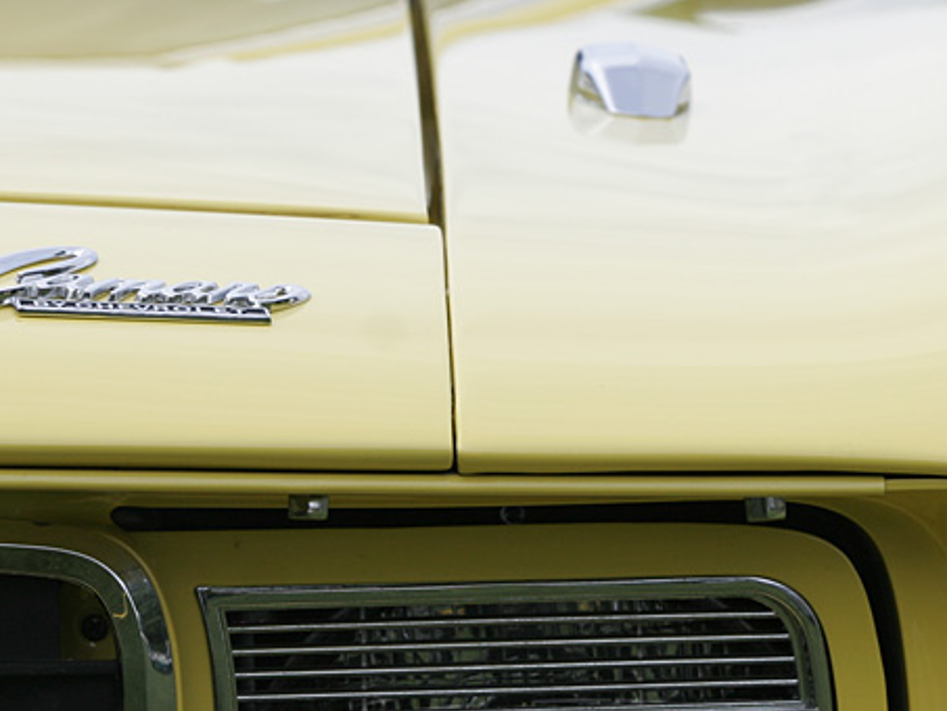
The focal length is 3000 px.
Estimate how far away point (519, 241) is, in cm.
100.0
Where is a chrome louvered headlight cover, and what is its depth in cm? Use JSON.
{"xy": [513, 657], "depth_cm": 103.1}
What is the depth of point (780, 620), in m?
1.040
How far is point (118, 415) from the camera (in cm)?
94.4
